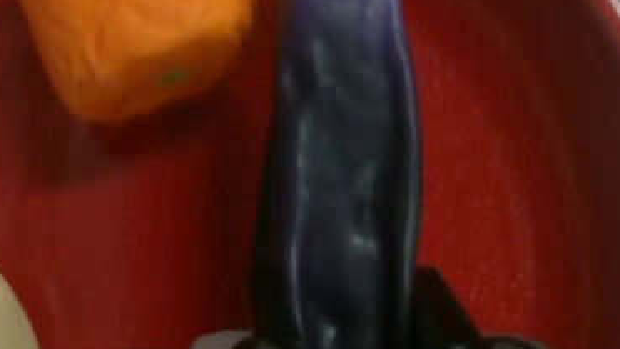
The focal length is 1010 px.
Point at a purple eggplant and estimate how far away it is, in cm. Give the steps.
Position in the image: (340, 197)
Edge pixels: (275, 117), (419, 115)
Size in the image = sqrt((419 - 275)^2 + (117 - 115)^2) = 144 px
True size ≈ 2.5 cm
Distance from the camera = focal length * true size / size in the image = 1010 * 2.5 / 144 = 17.5 cm
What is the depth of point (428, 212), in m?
0.255
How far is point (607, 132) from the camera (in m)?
0.235
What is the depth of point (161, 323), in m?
0.258
